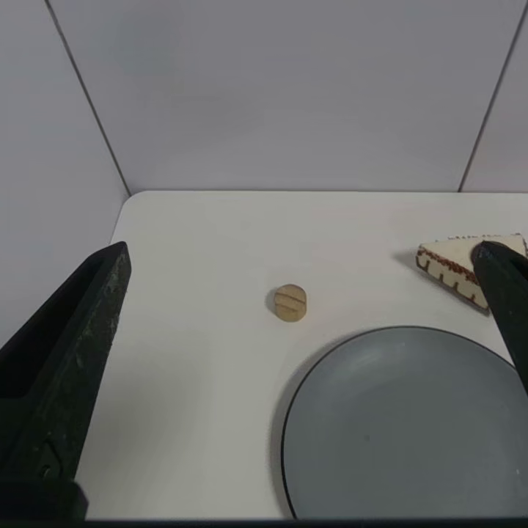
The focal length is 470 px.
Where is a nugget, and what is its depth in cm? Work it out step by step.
Position in the image: (291, 302)
Endpoints: (290, 284), (290, 321)
Apparent size = 321 - 284 = 37 px
Real size ≈ 3.6 cm
Distance = focal length × real size / apparent size = 470 × 3.6 / 37 = 45.7 cm
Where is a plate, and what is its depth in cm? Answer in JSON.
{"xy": [367, 468], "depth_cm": 37.8}
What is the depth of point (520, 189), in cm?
53.8
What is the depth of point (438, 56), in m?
0.430
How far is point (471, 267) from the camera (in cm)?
43.7
